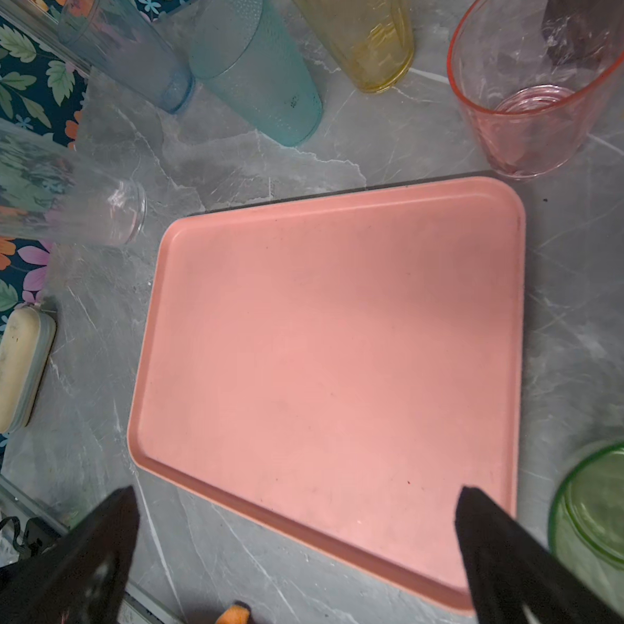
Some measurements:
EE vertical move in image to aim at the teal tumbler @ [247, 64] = up
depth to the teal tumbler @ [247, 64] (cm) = 26.5
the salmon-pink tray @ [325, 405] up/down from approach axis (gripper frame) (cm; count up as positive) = -11.4
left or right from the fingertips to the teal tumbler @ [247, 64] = left
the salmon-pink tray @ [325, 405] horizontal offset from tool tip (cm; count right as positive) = 3.1
